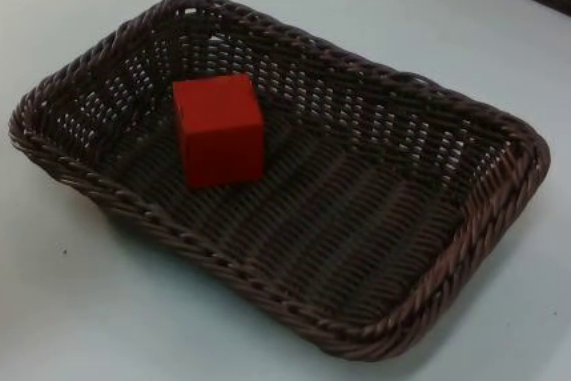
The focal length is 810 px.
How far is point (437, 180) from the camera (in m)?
0.508
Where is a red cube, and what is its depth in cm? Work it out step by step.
Pixel: (220, 131)
Endpoints: (214, 76), (227, 184)
Size in the image = sqrt((227 - 214)**2 + (184 - 76)**2) = 109 px
True size ~ 6.9 cm
Depth = focal length * true size / size in the image = 810 * 6.9 / 109 = 51.3 cm
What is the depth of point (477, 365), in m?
0.437
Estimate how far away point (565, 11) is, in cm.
63.4
